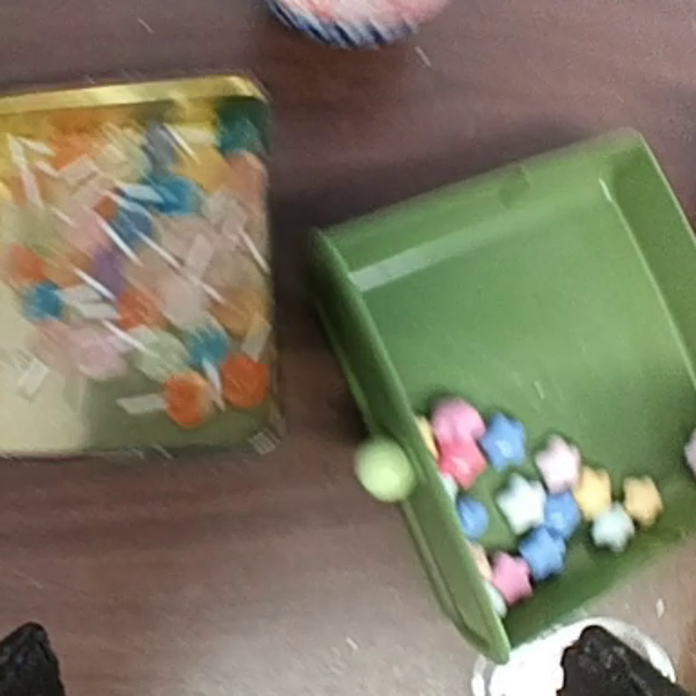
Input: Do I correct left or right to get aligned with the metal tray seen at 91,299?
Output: left
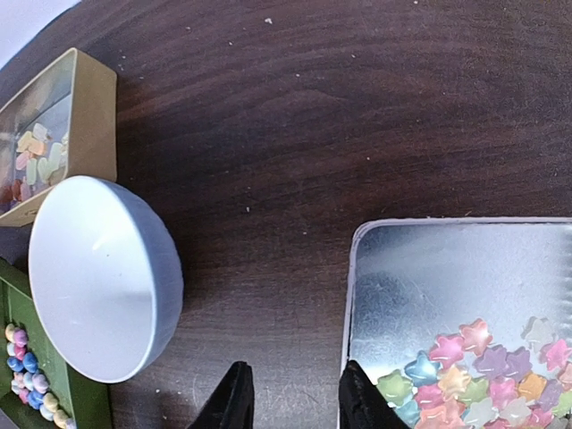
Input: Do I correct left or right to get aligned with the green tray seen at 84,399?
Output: left
